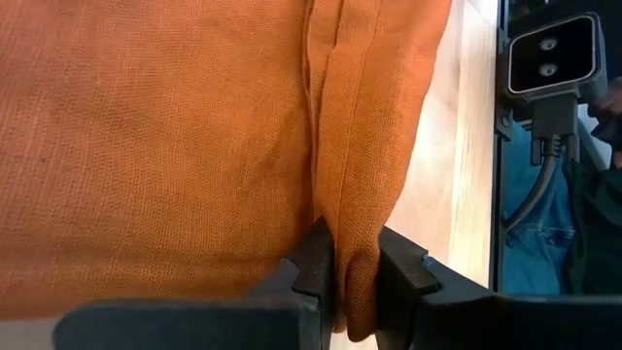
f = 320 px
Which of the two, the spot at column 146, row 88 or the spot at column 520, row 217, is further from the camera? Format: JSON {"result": "spot at column 520, row 217"}
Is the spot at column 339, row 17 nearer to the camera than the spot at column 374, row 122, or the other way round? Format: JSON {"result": "spot at column 374, row 122"}
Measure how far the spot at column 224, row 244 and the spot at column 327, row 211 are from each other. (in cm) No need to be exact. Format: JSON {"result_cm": 3}
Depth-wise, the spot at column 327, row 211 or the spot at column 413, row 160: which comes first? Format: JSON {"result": "spot at column 327, row 211"}
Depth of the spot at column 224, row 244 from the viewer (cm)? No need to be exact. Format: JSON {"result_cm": 9}
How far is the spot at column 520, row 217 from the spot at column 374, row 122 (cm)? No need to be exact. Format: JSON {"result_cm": 16}
